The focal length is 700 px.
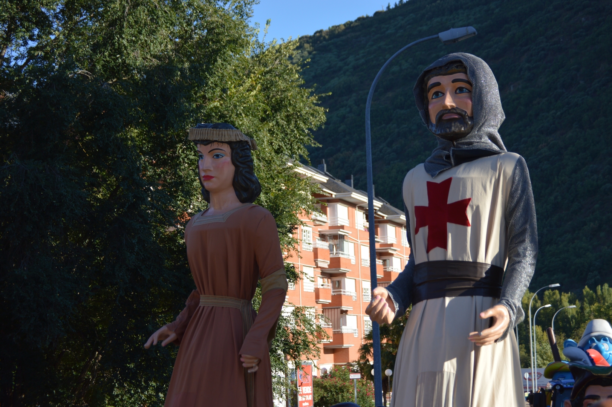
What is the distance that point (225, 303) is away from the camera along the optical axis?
15.0 ft

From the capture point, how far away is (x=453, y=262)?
3.24 m

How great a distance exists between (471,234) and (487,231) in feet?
0.29

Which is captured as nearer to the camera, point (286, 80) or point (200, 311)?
point (200, 311)

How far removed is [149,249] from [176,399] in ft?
28.6

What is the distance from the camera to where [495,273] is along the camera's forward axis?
326 cm

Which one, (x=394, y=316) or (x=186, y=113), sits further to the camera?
(x=186, y=113)

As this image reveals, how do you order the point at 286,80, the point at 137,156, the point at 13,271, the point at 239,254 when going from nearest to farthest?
1. the point at 239,254
2. the point at 13,271
3. the point at 137,156
4. the point at 286,80

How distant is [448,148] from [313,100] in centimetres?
1753

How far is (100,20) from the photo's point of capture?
14164 millimetres

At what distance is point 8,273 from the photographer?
1112 cm

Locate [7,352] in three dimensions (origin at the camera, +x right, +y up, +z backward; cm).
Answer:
(-509, -255, -1198)

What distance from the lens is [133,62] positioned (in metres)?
13.8

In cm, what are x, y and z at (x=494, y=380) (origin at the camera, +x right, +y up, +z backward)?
(82, -77, -305)

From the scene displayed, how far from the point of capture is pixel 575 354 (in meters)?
4.48

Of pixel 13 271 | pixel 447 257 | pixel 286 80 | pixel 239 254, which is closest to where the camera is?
pixel 447 257

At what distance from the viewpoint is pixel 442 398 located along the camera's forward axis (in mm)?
3025

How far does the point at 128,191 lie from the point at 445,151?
32.9ft

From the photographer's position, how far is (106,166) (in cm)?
1299

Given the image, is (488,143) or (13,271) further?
(13,271)

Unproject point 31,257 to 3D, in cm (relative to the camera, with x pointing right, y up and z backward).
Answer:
(-445, -88, -1140)

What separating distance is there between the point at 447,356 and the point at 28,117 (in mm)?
10619

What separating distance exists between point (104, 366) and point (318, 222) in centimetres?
3786
